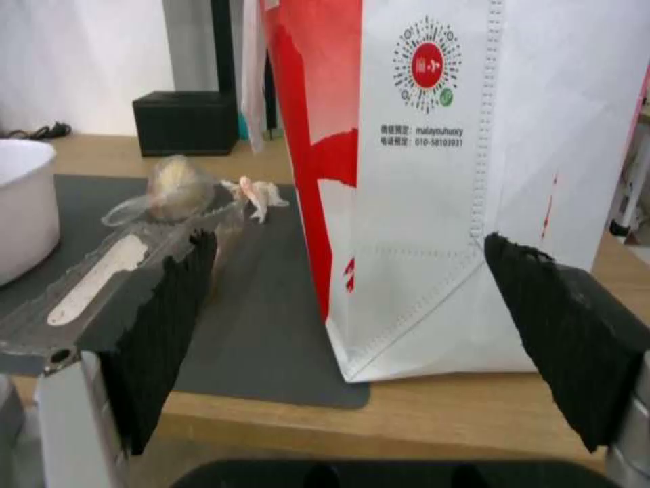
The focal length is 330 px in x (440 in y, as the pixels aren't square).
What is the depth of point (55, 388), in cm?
6.2
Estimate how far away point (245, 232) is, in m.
0.492
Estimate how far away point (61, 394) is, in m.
0.061
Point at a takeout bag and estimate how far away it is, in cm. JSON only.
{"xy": [440, 170], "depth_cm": 23.5}
